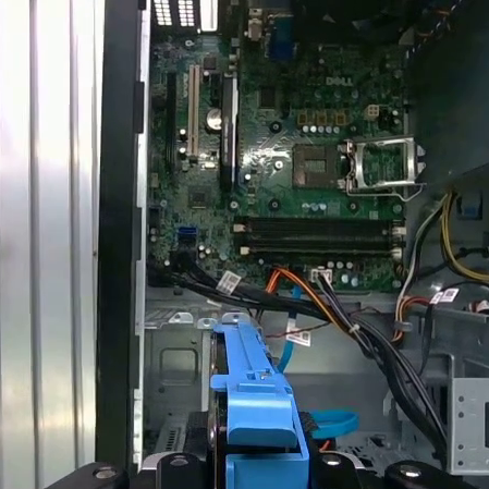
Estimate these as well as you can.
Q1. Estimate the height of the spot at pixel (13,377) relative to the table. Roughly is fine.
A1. 0 in

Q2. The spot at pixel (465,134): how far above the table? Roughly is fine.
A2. 4 in

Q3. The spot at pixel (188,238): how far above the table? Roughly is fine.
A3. 1 in

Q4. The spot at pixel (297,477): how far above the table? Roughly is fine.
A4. 12 in

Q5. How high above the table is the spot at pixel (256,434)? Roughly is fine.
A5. 12 in

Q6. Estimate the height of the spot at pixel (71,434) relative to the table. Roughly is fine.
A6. 0 in

